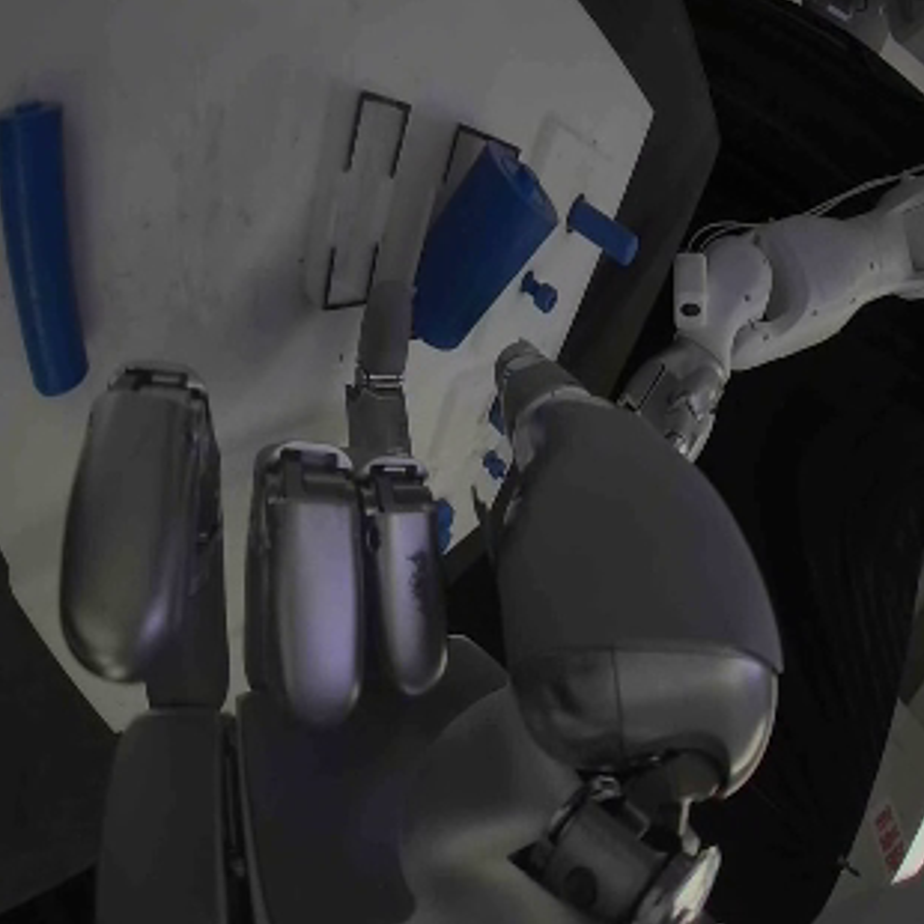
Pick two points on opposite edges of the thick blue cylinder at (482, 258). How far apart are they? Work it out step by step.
Actual size ≈ 3.1 cm
Edges: (434, 223), (511, 279)
Apparent size = √((511 - 434)² + (279 - 223)²) = 95 px
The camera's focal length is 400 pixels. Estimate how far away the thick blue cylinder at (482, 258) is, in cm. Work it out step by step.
Distance from the camera = focal length × actual size / apparent size = 400 × 3.1 / 95 = 13.1 cm
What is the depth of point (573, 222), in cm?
22.2
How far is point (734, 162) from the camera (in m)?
0.967
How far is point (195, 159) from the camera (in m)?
0.082
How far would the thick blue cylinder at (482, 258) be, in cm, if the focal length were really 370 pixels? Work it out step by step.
Distance from the camera = focal length × actual size / apparent size = 370 × 3.1 / 95 = 12.1 cm
